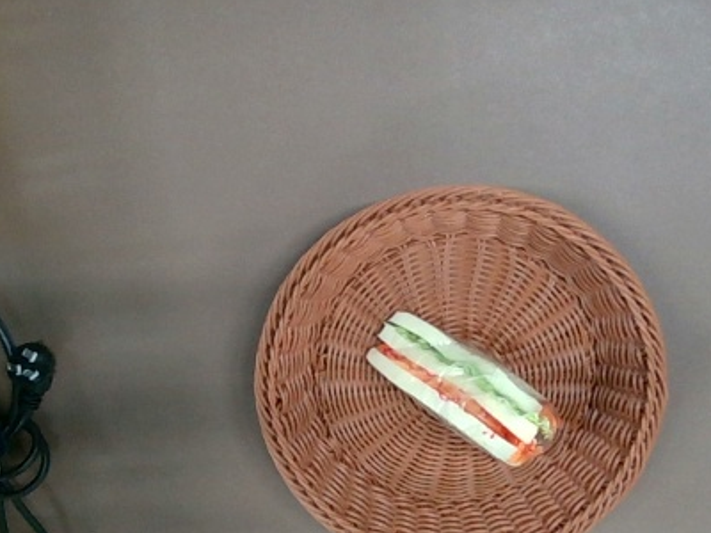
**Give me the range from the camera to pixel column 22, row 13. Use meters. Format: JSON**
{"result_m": 0.523}

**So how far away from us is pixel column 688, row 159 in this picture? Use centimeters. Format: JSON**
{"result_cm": 51.2}

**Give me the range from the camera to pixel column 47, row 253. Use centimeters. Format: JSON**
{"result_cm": 55.1}

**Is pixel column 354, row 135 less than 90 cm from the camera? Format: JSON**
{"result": true}

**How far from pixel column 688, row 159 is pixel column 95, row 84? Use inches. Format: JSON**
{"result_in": 17.4}

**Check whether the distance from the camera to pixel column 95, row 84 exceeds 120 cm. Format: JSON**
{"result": false}

